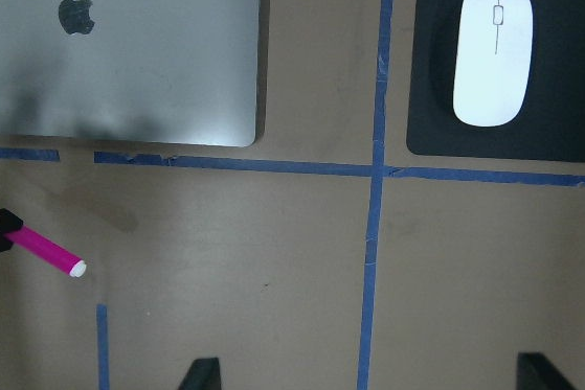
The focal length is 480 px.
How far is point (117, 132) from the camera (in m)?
0.419
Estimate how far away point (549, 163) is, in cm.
41.8
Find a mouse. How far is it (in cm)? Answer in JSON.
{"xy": [493, 58], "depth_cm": 38.6}
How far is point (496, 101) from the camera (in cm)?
39.4
